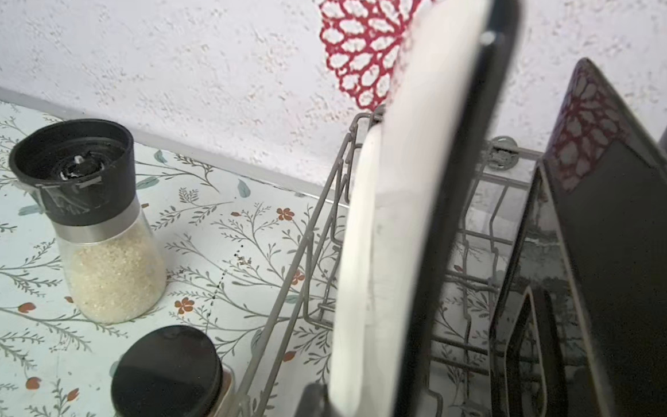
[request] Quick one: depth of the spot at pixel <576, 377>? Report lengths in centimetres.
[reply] 12.8 centimetres.
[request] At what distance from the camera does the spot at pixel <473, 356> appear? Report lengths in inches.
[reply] 11.9 inches.
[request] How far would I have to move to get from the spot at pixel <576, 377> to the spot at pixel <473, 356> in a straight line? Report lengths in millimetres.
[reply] 186 millimetres.
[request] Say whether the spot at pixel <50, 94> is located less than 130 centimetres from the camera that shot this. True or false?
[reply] True.
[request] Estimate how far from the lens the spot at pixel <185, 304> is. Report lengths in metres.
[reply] 0.318 metres.
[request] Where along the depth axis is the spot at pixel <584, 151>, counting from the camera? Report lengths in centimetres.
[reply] 15.1 centimetres.
